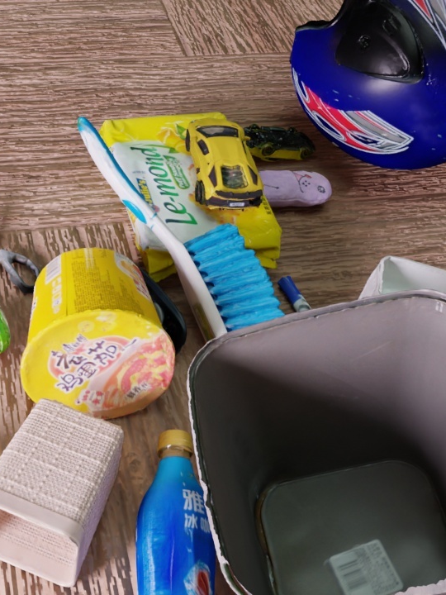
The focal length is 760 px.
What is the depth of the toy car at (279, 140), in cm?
97.9
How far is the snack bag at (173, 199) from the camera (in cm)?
87.3
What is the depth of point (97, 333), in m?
0.645
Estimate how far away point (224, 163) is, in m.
0.815
